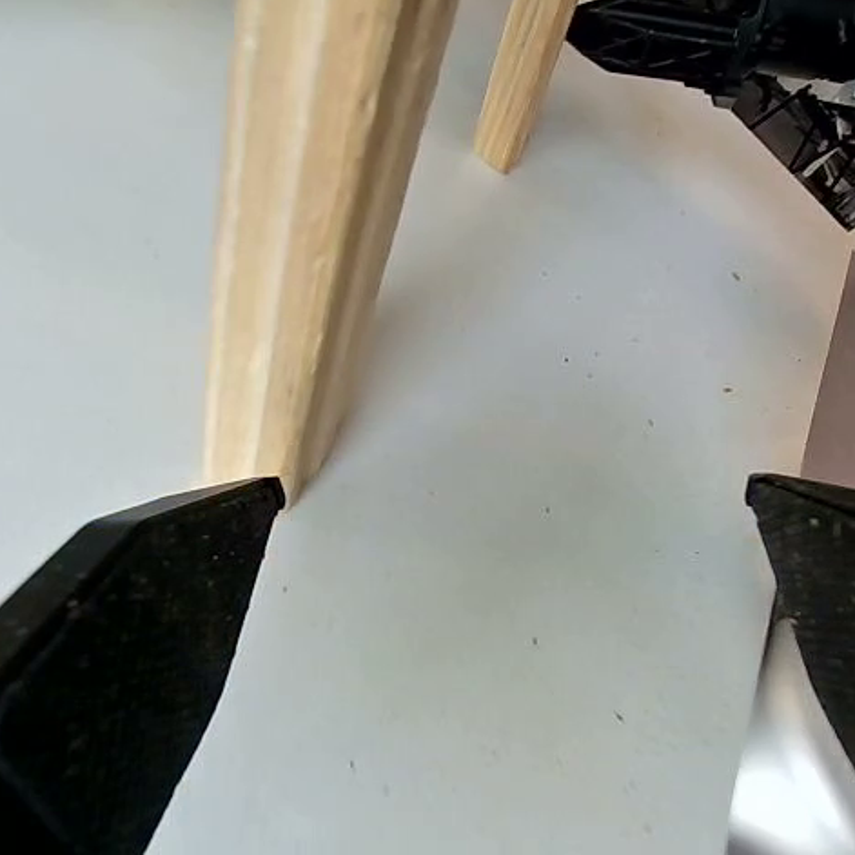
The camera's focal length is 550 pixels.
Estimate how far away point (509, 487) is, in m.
0.191
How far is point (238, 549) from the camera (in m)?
0.085
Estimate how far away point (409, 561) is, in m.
0.157
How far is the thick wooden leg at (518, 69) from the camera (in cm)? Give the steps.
Actual span ≈ 2.7 cm
Edges: (496, 62), (548, 80)
Span in the image = √((548 − 496)² + (80 − 62)²) = 55 px
Depth = focal length × actual span ÷ span in the image = 550 × 2.7 ÷ 55 = 27.0 cm
